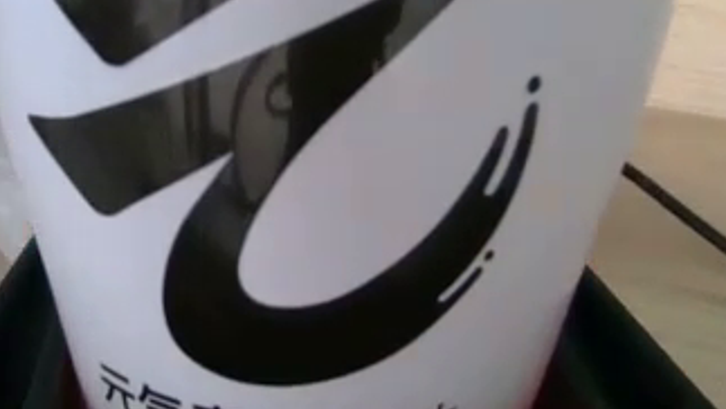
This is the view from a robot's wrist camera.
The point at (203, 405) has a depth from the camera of seven centimetres.
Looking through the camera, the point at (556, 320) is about eight centimetres away.
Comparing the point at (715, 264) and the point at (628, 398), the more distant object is the point at (715, 264).
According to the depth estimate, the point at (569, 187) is seven centimetres from the camera.
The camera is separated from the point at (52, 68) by six centimetres.
